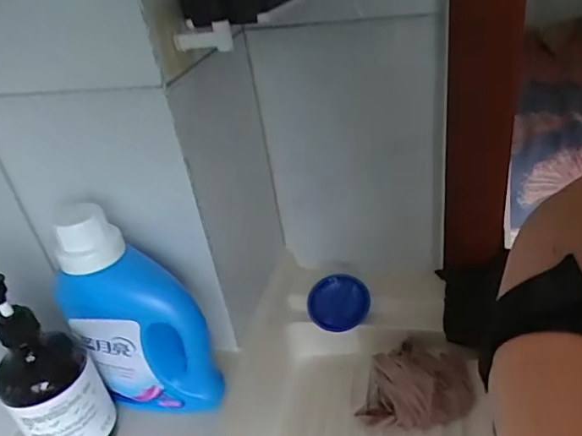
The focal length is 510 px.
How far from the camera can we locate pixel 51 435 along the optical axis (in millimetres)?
461

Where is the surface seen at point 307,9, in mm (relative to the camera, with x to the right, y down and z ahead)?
(19, -239, 582)

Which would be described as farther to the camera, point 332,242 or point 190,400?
point 332,242

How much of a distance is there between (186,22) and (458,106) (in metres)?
0.41

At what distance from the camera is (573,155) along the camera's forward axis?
5.223 feet

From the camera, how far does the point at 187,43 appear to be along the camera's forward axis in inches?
18.26

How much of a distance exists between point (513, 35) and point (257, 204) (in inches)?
15.95

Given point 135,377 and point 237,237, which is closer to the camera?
point 135,377

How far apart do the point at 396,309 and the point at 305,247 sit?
0.18 m

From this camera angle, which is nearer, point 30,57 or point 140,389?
point 30,57

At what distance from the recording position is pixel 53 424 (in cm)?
45.5

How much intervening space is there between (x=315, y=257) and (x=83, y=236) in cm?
41.6

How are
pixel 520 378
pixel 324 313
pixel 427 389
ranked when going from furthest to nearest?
pixel 324 313
pixel 427 389
pixel 520 378

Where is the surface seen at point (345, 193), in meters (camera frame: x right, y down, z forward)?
(0.081, -0.037, 0.749)

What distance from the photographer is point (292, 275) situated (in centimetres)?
77.1

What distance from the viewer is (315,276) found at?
2.528 ft

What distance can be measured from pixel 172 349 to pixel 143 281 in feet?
0.24

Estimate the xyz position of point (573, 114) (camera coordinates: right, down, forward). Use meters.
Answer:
(0.938, -0.343, 1.643)

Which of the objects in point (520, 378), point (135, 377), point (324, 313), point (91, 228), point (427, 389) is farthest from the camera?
point (324, 313)

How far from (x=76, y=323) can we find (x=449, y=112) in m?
0.53

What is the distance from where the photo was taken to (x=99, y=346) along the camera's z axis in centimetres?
49.9

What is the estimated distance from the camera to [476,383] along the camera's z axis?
0.56m

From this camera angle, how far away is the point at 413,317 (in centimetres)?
67.5
